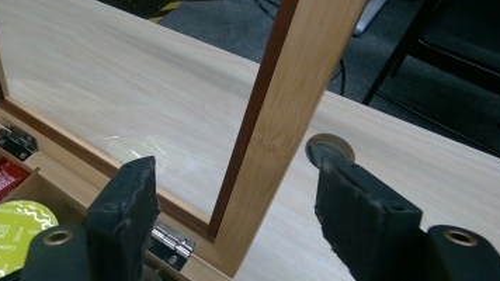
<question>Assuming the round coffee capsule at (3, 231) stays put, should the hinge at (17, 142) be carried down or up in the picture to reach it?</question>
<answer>down</answer>
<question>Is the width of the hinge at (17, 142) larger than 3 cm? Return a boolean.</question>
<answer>false</answer>
